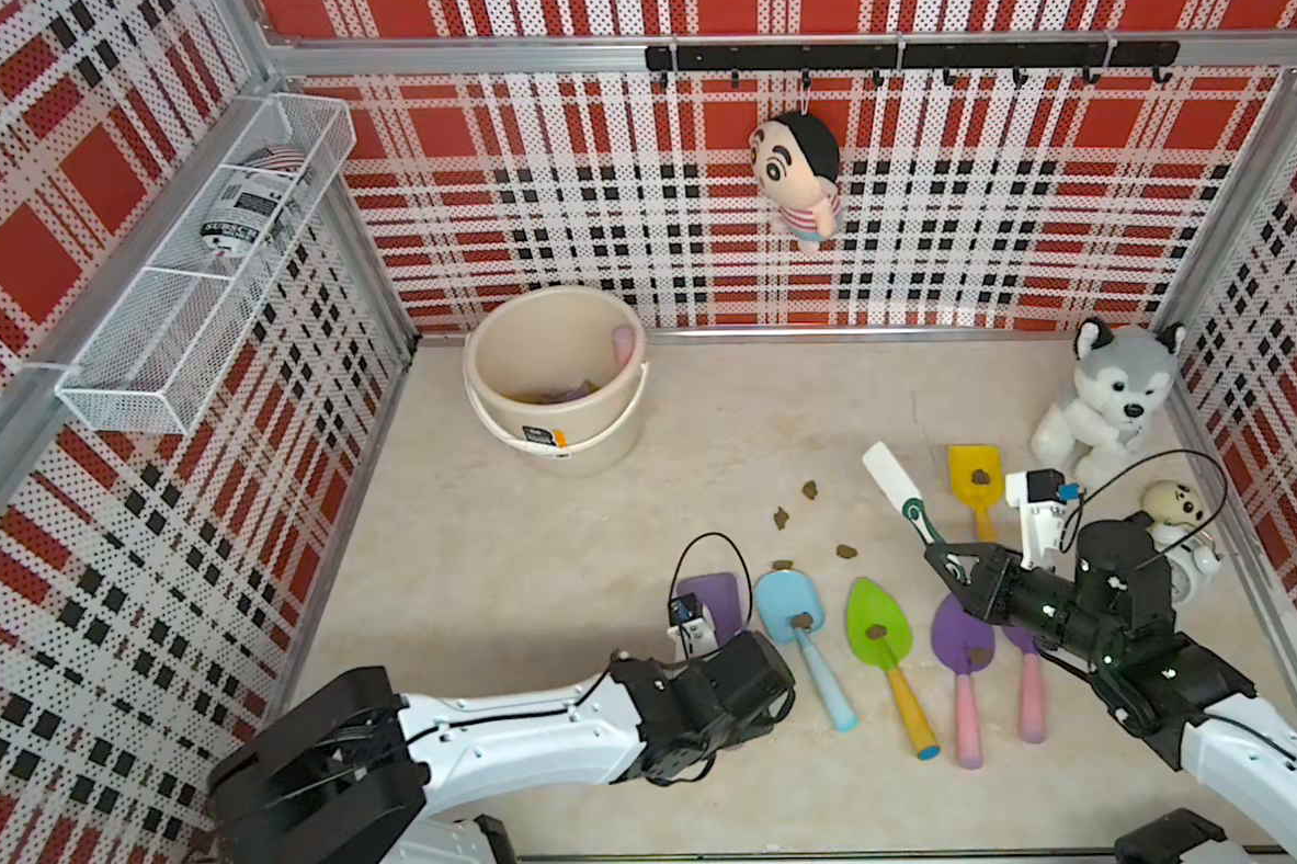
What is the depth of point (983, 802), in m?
0.817
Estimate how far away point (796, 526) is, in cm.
103.6
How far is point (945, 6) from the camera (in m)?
0.891
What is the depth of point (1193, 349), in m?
1.212
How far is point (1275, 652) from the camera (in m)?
0.935
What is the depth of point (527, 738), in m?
0.510
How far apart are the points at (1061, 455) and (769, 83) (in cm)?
60.5
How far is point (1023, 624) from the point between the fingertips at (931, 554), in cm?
12.2
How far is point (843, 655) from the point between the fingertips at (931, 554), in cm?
19.7
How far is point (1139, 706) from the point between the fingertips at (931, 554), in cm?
24.7
